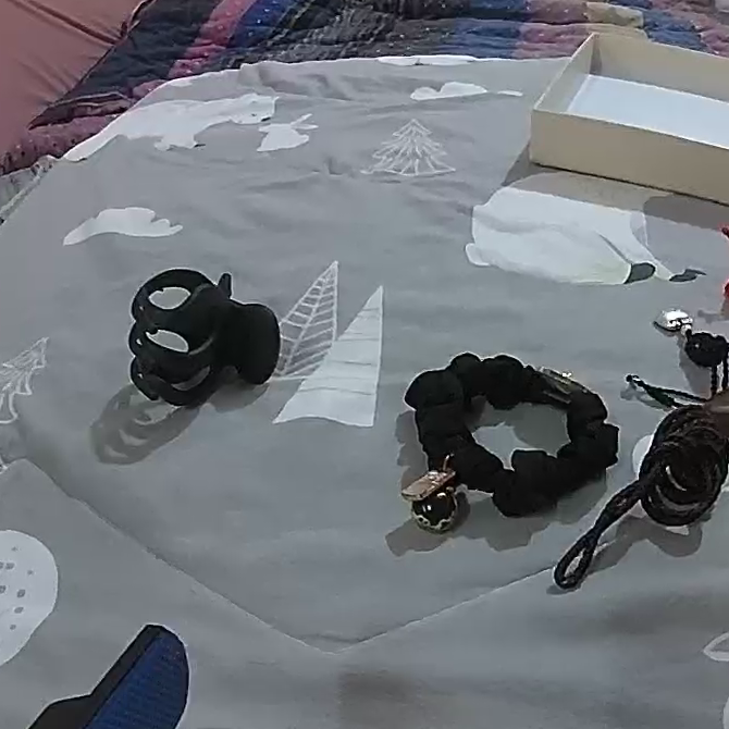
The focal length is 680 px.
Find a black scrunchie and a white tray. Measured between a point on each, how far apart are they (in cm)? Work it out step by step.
Black scrunchie: at (443, 395), depth: about 21.5 cm
White tray: at (635, 110), depth: about 43.7 cm
Gap in the image plane: about 26.5 cm
Depth gap = 43.7 - 21.5 = 22.2 cm
Distance = sqrt(gap in the image plane^2 + depth gap^2) = sqrt(26.5^2 + 22.2^2) = 34.6 cm
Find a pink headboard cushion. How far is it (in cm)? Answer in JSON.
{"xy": [20, 7], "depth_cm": 109.6}
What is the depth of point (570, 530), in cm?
19.7
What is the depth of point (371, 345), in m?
0.25
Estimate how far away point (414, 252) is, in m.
0.30
